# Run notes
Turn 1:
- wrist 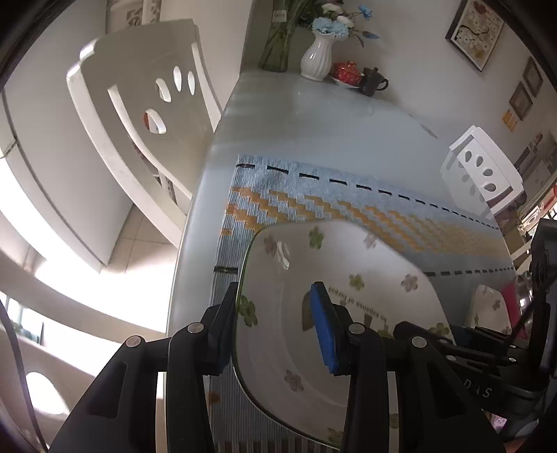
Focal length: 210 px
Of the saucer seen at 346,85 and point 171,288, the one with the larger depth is the saucer seen at 346,85.
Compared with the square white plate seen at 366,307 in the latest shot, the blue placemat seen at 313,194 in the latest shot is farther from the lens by 0.070 m.
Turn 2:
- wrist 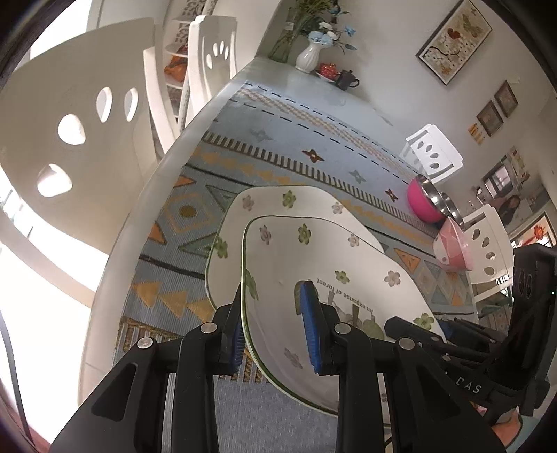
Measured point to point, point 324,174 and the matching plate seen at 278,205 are 0.157 m apart.
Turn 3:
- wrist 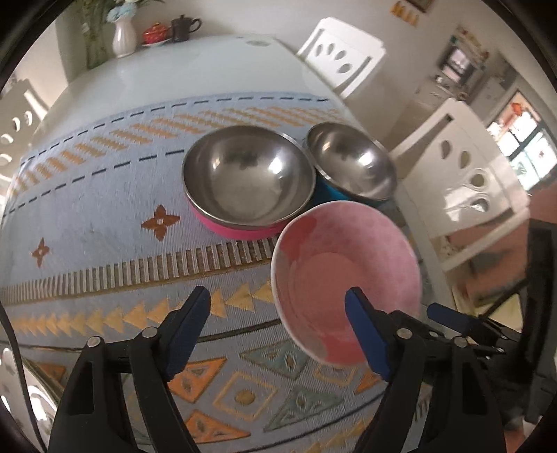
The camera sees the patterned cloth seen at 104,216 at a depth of 0.180 m.
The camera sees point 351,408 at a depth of 0.148 m.
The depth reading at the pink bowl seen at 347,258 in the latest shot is 0.208 m.
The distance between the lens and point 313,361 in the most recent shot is 0.167 m.
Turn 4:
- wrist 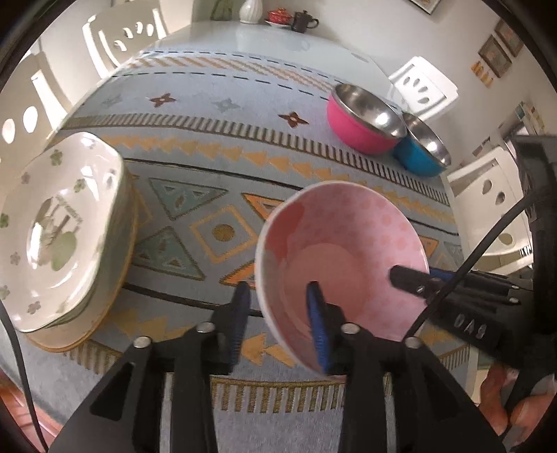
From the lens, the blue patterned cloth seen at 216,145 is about 0.209 m away.
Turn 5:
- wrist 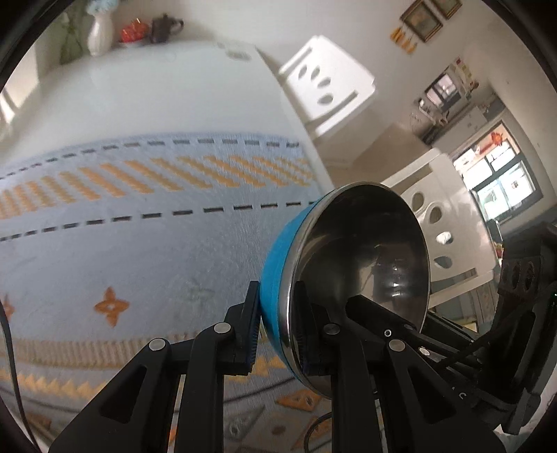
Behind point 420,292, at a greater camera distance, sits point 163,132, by 0.146 m.
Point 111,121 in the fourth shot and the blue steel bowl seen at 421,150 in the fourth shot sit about 0.417 m from each other.
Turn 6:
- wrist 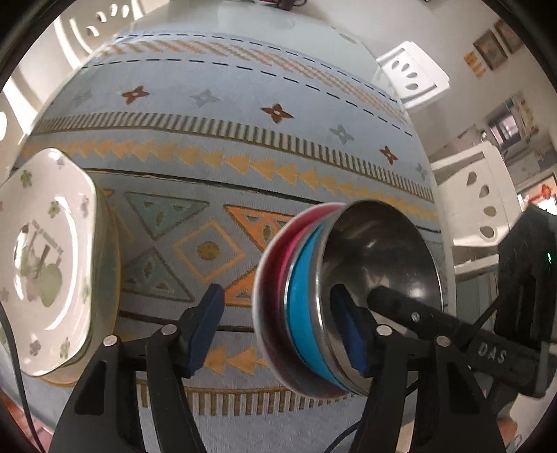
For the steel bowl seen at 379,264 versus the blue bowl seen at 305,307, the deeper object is the steel bowl.
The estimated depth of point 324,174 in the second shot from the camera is 0.321 m.
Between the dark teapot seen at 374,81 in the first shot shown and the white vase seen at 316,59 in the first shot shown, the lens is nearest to the white vase.
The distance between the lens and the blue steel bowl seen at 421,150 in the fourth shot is 0.223 m.
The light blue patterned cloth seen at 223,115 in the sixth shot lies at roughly 0.210 m from the camera.
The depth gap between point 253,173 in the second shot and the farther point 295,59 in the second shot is 0.443 m.
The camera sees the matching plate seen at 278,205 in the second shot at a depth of 0.198 m.
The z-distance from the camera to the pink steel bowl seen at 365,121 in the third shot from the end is 0.199 m.
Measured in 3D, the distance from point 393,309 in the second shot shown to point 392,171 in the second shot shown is 0.403 m.
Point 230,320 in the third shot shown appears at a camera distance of 0.170 m.
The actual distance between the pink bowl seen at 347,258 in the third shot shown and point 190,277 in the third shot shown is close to 0.153 m.
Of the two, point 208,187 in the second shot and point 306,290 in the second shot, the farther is point 208,187 in the second shot.
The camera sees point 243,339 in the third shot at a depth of 0.165 m.
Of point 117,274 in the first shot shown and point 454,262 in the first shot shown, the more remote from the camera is point 117,274 in the first shot shown.
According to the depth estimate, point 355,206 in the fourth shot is 0.154 m from the camera.
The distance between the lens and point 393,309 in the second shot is 0.174 m.
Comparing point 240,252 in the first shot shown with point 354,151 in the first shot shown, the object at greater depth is point 354,151 in the first shot shown.
